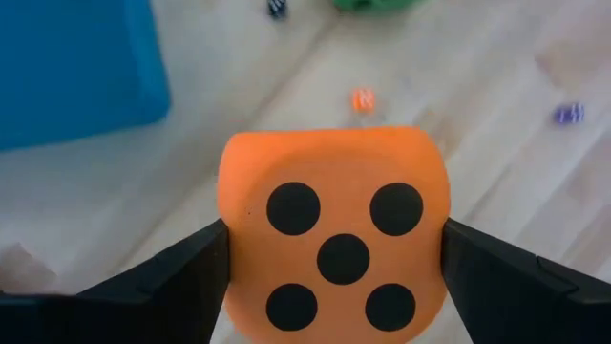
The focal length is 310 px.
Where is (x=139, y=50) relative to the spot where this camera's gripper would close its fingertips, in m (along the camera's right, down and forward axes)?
(-0.109, -0.092, 0.070)

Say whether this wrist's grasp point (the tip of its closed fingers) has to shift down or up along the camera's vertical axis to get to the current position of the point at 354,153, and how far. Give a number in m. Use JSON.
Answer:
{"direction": "up", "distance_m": 0.025}

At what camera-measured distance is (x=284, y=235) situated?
95mm

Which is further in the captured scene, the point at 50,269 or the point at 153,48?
the point at 50,269

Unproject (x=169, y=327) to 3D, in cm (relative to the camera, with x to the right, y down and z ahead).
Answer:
(-2.9, 3.2, 6.4)

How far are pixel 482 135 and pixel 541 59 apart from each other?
83mm

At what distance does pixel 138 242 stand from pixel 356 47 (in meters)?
0.233

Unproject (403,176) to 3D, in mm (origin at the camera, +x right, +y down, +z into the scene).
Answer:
(29, 1, 94)

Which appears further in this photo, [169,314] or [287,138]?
[287,138]

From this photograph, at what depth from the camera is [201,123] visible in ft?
0.798

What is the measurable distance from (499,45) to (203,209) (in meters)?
0.280

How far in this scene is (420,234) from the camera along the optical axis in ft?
0.315

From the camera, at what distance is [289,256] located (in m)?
0.096

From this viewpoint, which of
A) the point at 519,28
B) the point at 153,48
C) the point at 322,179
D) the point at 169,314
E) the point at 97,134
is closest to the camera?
the point at 169,314

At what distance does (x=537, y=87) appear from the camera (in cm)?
26.1

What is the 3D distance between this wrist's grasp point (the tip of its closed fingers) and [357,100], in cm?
15.9

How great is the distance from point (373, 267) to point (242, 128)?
17.8 cm

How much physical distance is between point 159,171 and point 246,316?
0.585 ft

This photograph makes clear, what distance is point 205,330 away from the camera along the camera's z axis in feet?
0.268

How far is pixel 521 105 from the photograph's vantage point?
26.1cm

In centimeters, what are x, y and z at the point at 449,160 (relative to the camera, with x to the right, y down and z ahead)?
(11.8, -1.2, 25.8)

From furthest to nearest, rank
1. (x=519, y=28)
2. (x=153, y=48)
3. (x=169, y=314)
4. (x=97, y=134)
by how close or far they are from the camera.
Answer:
(x=519, y=28), (x=97, y=134), (x=153, y=48), (x=169, y=314)

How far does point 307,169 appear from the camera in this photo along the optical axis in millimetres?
93

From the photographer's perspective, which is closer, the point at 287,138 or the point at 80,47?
the point at 287,138

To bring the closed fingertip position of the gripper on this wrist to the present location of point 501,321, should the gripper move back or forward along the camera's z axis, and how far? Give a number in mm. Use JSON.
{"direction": "back", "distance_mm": 36}

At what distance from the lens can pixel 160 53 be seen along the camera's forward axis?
9.40 inches

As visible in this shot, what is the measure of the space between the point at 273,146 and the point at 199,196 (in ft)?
0.560
